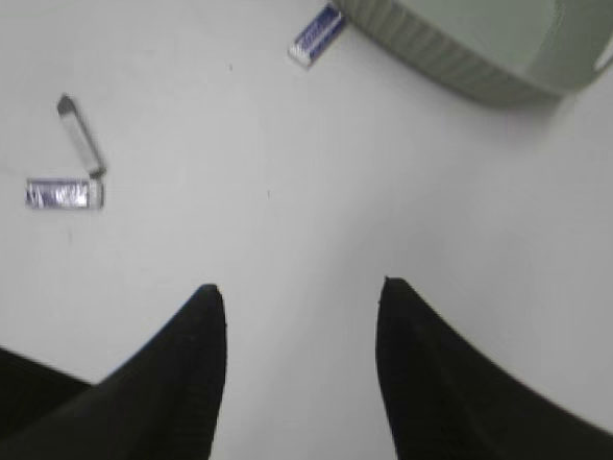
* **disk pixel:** Not in this picture
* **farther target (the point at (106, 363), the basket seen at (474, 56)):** The point at (106, 363)
